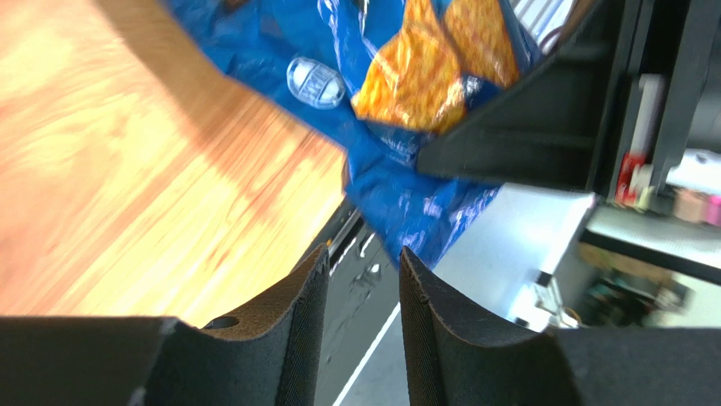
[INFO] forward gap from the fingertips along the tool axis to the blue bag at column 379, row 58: 7.7 cm
